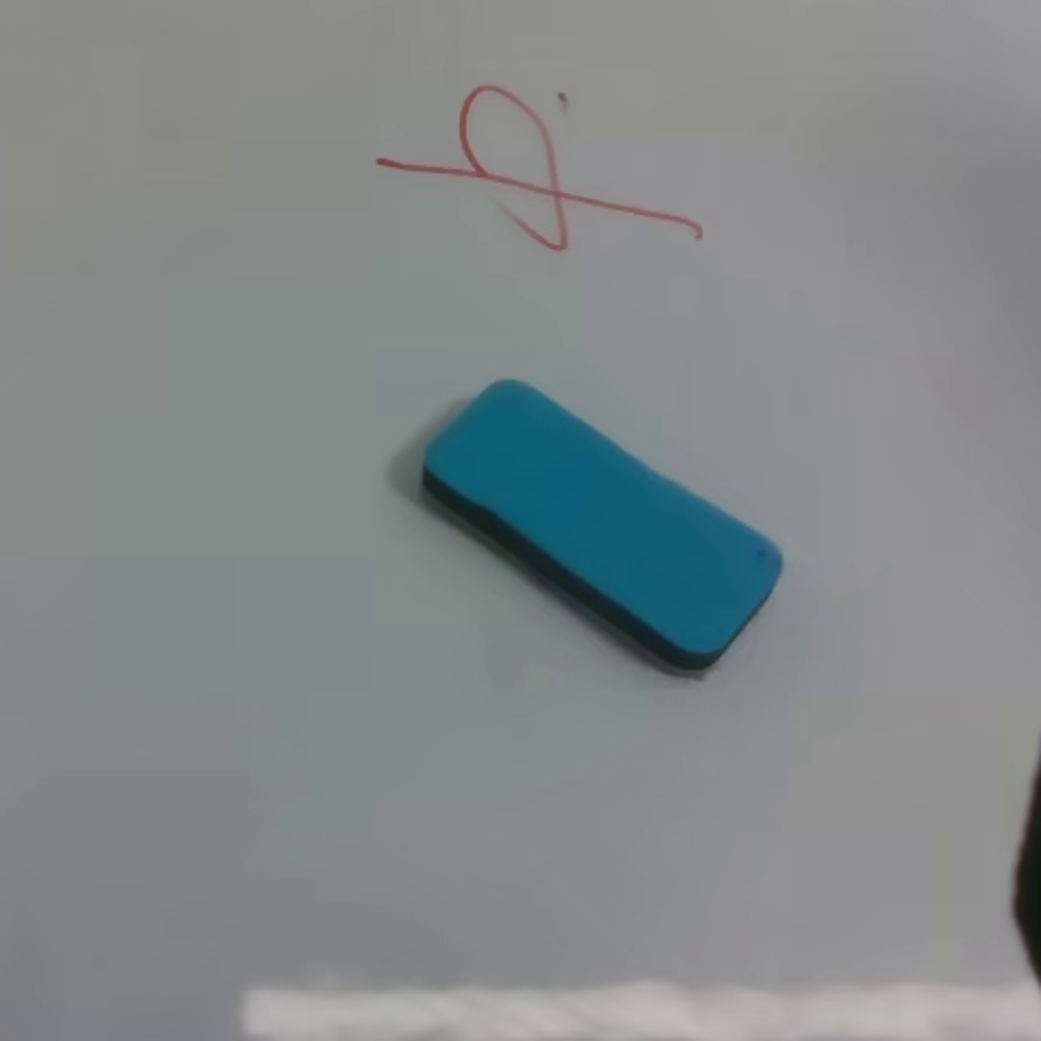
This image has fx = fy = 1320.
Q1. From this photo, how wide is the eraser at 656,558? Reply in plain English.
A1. About 47 millimetres across.

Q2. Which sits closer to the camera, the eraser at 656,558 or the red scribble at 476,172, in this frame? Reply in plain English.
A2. It's the eraser.

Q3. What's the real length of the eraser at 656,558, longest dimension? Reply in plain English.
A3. 107 millimetres, roughly.

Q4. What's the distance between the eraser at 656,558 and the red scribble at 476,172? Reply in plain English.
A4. Close to 165 millimetres.

